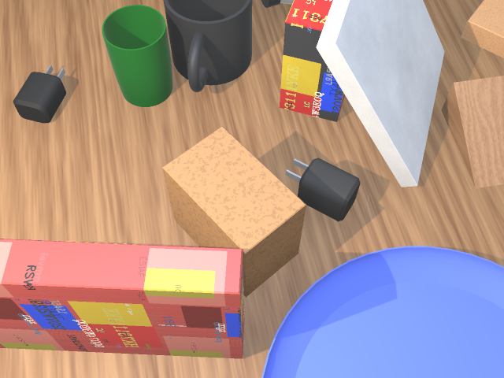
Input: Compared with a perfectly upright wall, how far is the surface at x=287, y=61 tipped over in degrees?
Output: 0 degrees.
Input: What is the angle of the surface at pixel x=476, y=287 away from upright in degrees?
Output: 63 degrees.
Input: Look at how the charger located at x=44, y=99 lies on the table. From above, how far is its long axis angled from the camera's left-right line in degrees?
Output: 74 degrees.
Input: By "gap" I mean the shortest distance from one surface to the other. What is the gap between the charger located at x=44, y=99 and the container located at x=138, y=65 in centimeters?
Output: 5 cm.
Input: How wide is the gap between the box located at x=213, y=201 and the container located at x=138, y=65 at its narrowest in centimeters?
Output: 11 cm.
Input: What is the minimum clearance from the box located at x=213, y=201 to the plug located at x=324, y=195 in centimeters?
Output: 3 cm.
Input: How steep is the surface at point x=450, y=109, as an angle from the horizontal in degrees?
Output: 90 degrees.
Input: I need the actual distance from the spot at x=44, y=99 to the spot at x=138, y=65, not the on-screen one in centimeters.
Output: 9 cm.
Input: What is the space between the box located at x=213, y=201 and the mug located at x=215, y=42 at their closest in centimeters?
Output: 8 cm.
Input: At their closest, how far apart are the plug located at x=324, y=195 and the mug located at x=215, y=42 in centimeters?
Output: 11 cm.
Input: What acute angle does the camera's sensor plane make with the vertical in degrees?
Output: 59 degrees.
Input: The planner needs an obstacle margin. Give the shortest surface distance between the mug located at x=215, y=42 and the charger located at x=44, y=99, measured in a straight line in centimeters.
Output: 10 cm.
